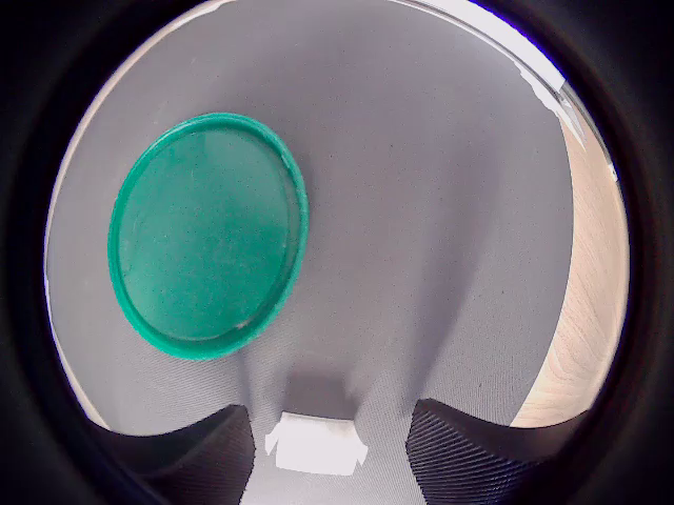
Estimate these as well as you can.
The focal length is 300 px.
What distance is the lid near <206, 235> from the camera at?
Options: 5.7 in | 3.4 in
3.4 in
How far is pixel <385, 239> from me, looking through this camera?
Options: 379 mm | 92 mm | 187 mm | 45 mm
92 mm
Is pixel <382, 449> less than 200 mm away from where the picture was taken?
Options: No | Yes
Yes
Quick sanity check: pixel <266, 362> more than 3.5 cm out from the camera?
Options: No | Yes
Yes
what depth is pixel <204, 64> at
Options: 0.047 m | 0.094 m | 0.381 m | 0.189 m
0.094 m
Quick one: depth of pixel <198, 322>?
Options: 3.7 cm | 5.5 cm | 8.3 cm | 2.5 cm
8.3 cm
